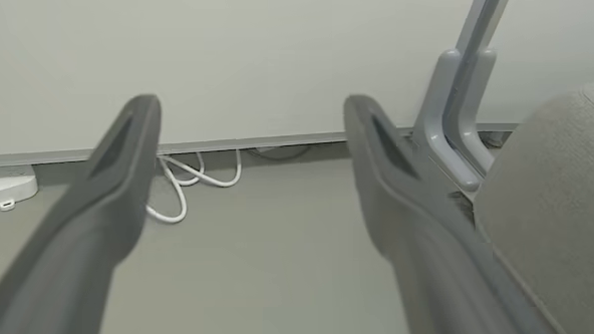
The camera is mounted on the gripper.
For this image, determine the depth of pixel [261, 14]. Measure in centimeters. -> about 65.6cm
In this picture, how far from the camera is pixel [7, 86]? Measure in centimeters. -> about 60.3cm
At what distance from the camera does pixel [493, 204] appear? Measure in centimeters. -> about 66.0cm
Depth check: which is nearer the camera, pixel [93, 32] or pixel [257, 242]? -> pixel [93, 32]
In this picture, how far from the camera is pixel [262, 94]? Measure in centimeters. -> about 75.2cm
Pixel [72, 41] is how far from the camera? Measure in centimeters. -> about 59.2cm
